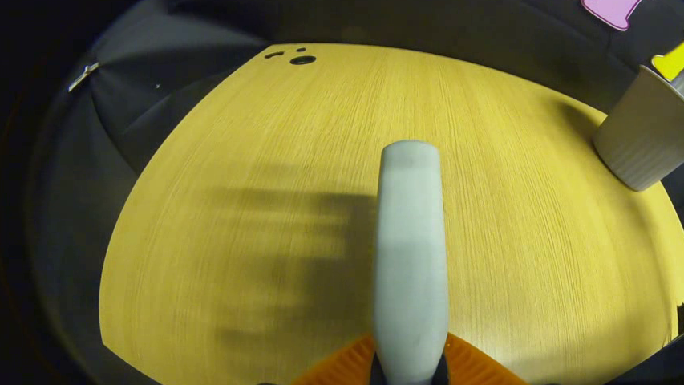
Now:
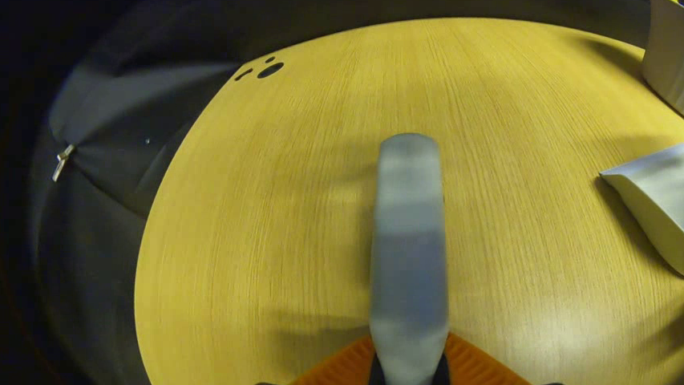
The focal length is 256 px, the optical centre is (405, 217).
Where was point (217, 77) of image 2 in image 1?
[247, 49]
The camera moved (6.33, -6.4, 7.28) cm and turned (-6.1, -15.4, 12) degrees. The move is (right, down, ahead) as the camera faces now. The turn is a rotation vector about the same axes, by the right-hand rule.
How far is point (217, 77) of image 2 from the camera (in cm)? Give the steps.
In image 1: (247, 49)
Lens distortion: too large to triangulate
Depth by eye ≈ 33.1 cm
